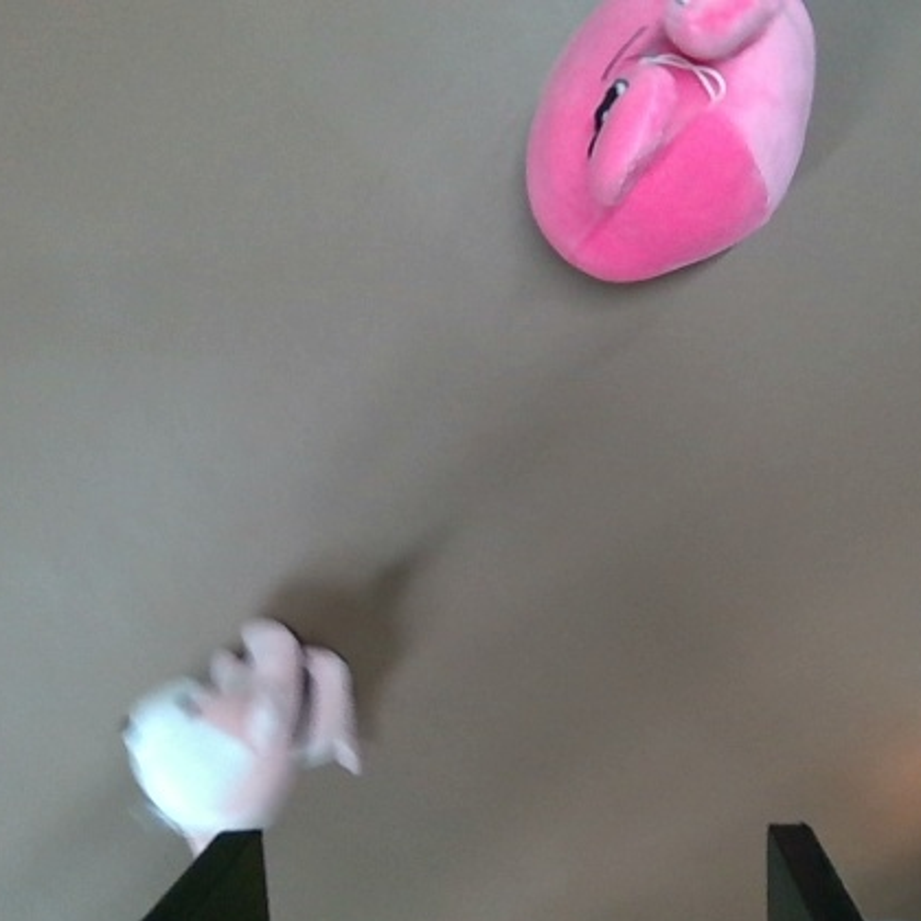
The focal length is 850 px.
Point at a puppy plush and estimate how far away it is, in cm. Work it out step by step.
Position in the image: (220, 746)
Endpoints: (145, 794), (347, 670)
Apparent size = sqrt((347 - 145)^2 + (794 - 670)^2) = 237 px
Physical size: about 18.0 cm
Depth = focal length * physical size / apparent size = 850 * 18.0 / 237 = 64.6 cm
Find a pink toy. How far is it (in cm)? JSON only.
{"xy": [667, 132], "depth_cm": 41.9}
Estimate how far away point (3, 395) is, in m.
0.64
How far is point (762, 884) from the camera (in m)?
0.84
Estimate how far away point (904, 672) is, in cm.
73.7
